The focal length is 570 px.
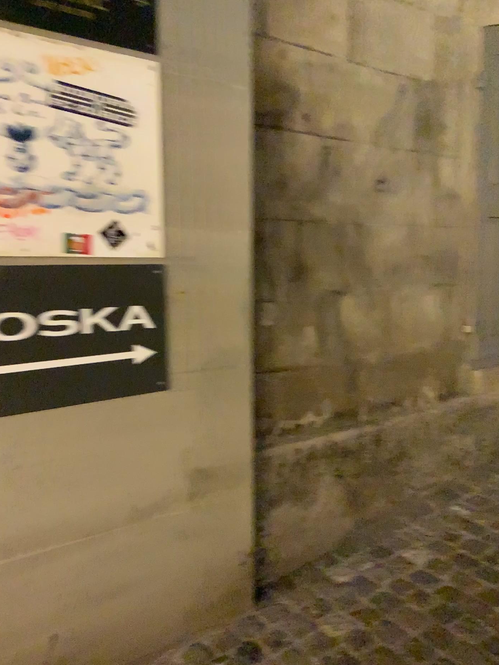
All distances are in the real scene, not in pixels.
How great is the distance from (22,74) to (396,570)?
214 centimetres

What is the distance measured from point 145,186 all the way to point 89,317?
1.39 ft

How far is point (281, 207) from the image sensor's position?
215 cm

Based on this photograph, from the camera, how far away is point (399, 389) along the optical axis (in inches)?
104

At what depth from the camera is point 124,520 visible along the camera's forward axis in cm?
177

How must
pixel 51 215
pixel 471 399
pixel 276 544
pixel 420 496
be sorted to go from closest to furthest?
pixel 51 215 → pixel 276 544 → pixel 420 496 → pixel 471 399

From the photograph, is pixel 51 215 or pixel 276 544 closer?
pixel 51 215

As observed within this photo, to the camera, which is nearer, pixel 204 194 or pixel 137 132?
pixel 137 132

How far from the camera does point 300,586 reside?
220cm

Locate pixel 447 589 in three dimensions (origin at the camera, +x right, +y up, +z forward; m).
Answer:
(0.74, -0.96, 2.12)

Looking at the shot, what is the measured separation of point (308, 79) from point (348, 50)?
0.25 meters

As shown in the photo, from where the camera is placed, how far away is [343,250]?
235cm

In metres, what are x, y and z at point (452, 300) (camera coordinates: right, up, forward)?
(1.02, 0.16, 2.84)

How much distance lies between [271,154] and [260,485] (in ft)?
4.13

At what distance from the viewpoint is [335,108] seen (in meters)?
2.24

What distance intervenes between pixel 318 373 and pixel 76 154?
128 centimetres

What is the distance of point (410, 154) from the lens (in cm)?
252

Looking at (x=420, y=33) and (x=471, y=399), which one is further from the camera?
(x=471, y=399)

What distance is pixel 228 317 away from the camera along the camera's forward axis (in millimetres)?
1943

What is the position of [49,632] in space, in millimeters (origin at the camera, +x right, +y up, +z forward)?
(-584, -875, 1654)

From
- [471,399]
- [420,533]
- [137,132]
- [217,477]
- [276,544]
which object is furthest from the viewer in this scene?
[471,399]

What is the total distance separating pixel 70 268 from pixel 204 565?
112 centimetres

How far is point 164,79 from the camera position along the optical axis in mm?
1688
